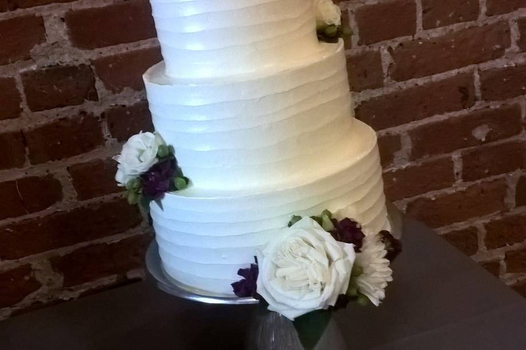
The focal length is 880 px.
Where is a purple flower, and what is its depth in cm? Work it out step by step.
Pixel: (158, 178)
Edge pixels: (146, 196), (174, 157)
Size in the image = sqrt((174 - 146)^2 + (196 - 157)^2) = 48 px
Physical size ≈ 5.3 cm
Distance from the camera = focal length * physical size / size in the image = 880 * 5.3 / 48 = 97.2 cm
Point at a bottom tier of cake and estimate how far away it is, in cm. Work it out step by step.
Pixel: (260, 214)
Edge pixels: (160, 254), (380, 172)
Size in the image = sqrt((380 - 160)^2 + (254 - 172)^2) = 235 px
Physical size ≈ 25.9 cm
Distance from the camera = focal length * physical size / size in the image = 880 * 25.9 / 235 = 97.0 cm
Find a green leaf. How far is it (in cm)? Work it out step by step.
Pixel: (311, 327)
Edge pixels: (301, 343), (323, 310)
Size in the image = sqrt((323 - 301)^2 + (343 - 310)^2) = 40 px
Physical size ≈ 4.3 cm
Distance from the camera = focal length * physical size / size in the image = 880 * 4.3 / 40 = 94.6 cm
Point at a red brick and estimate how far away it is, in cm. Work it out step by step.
Pixel: (418, 102)
Edge pixels: (357, 117), (474, 88)
Size in the image = sqrt((474 - 357)^2 + (117 - 88)^2) = 121 px
Physical size ≈ 19.1 cm
Distance from the camera = focal length * physical size / size in the image = 880 * 19.1 / 121 = 138.9 cm
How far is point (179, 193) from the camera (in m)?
0.99
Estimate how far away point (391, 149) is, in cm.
142.2
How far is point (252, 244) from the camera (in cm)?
96.2
